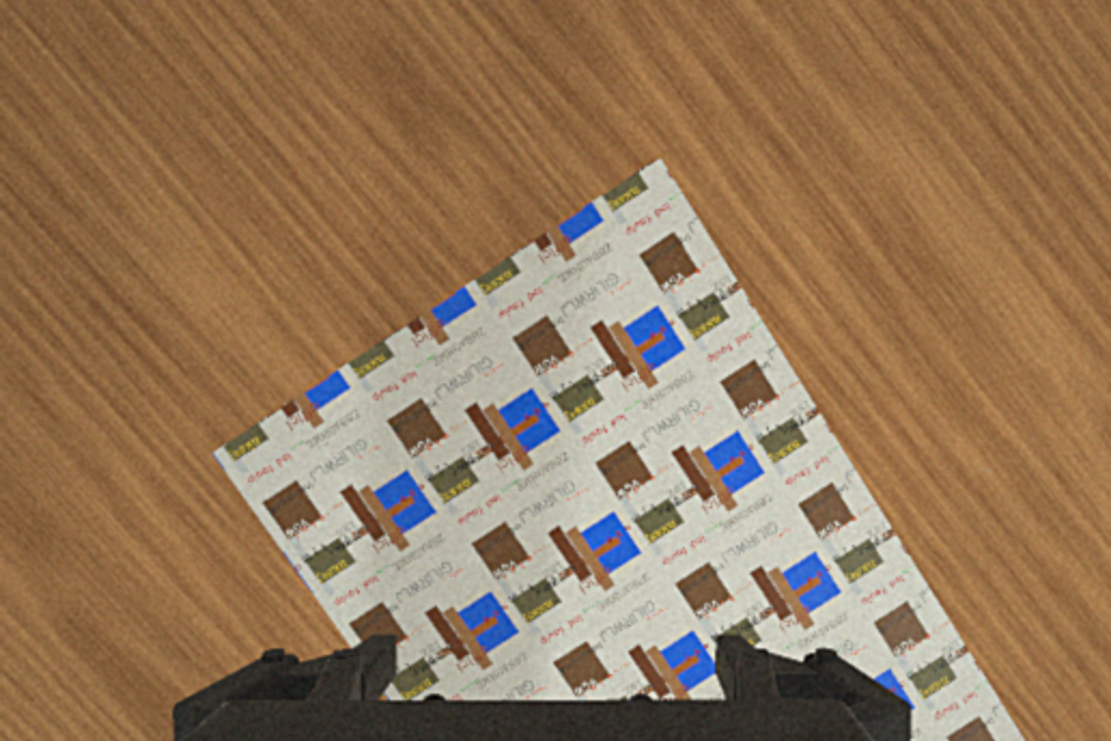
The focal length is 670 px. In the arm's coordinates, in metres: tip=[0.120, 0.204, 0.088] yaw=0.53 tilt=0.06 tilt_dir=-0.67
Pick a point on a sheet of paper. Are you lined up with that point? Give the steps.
Sheet of paper: at (608, 496)
Spot straight below the gripper: (567, 531)
Error right in the picture: about 0.017 m
Error up in the picture: about 0.015 m
Picture right, in the arm's axes = (cos(yaw), sin(yaw)) = (cos(0.53), sin(0.53)) = (0.863, 0.506)
Picture up, in the arm's axes = (-sin(yaw), cos(yaw)) = (-0.506, 0.863)
Move = error right * picture right + error up * picture up = 0.017 * (0.863, 0.506) + 0.015 * (-0.506, 0.863) = (0.007, 0.022) m
Target = tip + move = (0.120, 0.204) + (0.007, 0.022) = (0.127, 0.226) m
Length of the move = sqrt(0.007^2 + 0.022^2) = 0.023 m
Lined up (within 0.02 m)? 0.023 >= 0.02, so no
